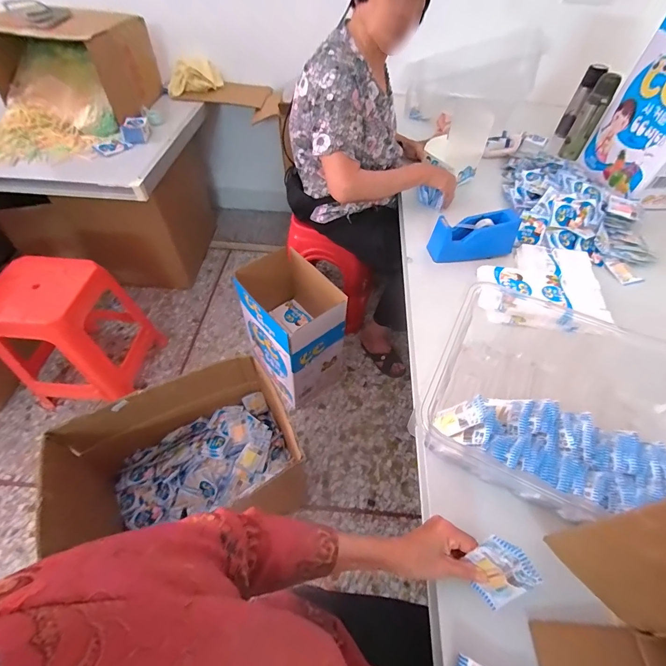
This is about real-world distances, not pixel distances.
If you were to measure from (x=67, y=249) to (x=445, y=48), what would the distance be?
1.88m

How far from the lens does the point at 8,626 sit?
14.2cm

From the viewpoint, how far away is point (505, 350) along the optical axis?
702 mm

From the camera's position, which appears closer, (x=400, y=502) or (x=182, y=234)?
(x=400, y=502)

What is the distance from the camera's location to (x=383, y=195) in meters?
0.96

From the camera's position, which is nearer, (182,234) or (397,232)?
(397,232)

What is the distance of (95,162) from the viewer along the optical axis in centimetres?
109.4

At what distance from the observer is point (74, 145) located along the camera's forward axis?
1147 millimetres

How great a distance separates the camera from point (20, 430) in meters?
1.22

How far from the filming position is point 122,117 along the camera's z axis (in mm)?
1253

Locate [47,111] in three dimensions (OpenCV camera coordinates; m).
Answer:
(-0.972, -0.756, 1.172)

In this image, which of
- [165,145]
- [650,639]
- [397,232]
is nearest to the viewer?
[650,639]

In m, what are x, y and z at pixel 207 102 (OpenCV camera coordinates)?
(-0.561, -1.035, 1.541)

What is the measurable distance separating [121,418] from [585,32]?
2070mm

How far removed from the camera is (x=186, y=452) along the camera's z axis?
41.27 inches

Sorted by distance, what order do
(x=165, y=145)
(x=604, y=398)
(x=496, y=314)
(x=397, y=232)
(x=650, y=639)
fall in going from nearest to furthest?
(x=650, y=639), (x=604, y=398), (x=496, y=314), (x=397, y=232), (x=165, y=145)

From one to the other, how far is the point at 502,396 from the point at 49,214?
170.3 centimetres

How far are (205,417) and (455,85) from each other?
1.58m

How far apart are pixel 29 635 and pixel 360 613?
22.88 inches

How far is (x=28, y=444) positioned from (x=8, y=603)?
1420 millimetres

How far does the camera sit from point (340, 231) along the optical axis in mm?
1143

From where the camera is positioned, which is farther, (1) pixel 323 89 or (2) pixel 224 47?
(2) pixel 224 47

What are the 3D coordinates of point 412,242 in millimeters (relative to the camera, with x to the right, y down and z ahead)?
(216, -247, 936)
